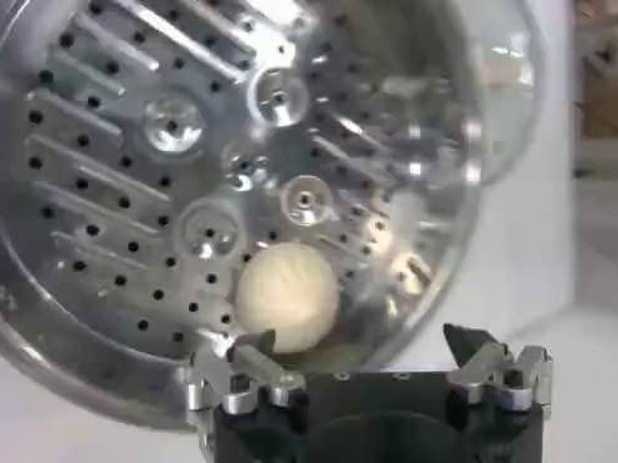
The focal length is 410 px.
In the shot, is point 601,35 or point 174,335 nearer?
point 174,335

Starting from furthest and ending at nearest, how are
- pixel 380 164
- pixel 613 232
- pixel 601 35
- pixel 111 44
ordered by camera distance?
pixel 601 35 → pixel 613 232 → pixel 380 164 → pixel 111 44

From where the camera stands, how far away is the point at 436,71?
277mm

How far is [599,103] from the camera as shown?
5.328 ft

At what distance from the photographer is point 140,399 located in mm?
215

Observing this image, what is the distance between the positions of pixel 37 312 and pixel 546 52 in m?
0.652

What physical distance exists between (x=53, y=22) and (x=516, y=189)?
562 mm

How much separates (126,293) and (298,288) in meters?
0.108

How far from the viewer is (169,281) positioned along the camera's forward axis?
0.274m

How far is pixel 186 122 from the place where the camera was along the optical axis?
265mm

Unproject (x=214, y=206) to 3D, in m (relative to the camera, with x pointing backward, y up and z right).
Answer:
(-0.278, 0.016, -0.062)

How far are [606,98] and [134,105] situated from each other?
6.567ft

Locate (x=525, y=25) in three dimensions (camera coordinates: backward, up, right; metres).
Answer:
(-0.530, 0.277, 0.292)

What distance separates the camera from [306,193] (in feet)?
0.988

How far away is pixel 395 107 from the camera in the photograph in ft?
1.061

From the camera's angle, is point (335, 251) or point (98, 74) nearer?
point (98, 74)

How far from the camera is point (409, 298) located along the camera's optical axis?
0.276 metres

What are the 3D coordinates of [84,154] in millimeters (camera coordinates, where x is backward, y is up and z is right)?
(-247, 45, -129)

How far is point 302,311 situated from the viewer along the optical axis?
10.25 inches

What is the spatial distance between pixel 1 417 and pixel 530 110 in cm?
70.0

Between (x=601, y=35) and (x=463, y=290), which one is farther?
(x=601, y=35)

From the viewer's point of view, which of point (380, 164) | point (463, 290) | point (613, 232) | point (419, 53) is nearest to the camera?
point (419, 53)

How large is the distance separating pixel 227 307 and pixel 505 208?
0.453m
